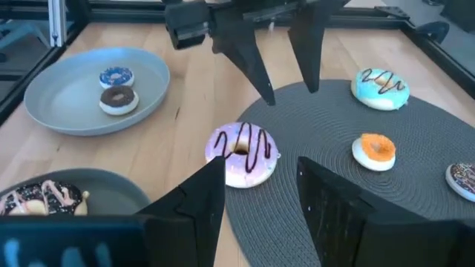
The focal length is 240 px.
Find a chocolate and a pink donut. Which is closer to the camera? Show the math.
Chocolate: pixel (117, 96), depth ~ 33.2 cm
Pink donut: pixel (241, 142), depth ~ 27.5 cm
Compare the depths: 27.5 < 33.2
Closer: pink donut
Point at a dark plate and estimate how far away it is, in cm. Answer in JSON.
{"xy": [117, 199], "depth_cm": 24.7}
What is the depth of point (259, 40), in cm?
49.4
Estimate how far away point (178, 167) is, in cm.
28.4
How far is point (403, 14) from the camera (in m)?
0.564
